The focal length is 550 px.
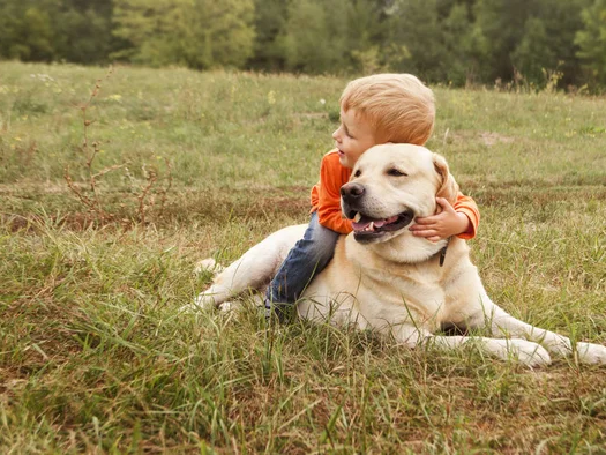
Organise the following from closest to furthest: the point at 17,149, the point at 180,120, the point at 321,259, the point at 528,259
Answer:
1. the point at 321,259
2. the point at 528,259
3. the point at 17,149
4. the point at 180,120

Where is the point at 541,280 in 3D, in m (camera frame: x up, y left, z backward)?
(-0.32, -1.47, -3.41)

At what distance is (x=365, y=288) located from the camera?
2.58 metres

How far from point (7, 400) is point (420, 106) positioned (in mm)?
2110

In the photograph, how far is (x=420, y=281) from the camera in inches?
97.6

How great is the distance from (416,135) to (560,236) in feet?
6.81

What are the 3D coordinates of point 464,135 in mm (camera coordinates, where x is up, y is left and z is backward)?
(1463, -2575, -8798)

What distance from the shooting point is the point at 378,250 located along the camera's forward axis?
251 centimetres

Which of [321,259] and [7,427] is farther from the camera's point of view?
[321,259]

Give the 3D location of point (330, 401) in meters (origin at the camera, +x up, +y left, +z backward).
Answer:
(-0.63, -0.10, -1.99)

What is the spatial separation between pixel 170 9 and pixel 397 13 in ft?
55.6

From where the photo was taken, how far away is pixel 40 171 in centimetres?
610

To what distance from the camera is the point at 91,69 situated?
1574cm

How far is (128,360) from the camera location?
83.3 inches

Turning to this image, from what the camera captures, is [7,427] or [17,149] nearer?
[7,427]

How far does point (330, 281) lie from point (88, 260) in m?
1.26

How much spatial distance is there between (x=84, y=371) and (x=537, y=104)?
34.0 ft

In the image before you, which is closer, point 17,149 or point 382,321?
point 382,321

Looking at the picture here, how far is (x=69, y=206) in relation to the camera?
16.4 feet

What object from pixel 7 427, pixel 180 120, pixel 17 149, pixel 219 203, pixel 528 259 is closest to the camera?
pixel 7 427

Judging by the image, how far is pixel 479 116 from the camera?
9729 millimetres

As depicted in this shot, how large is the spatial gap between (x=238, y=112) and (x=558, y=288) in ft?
23.6

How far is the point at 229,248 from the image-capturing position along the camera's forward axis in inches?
149
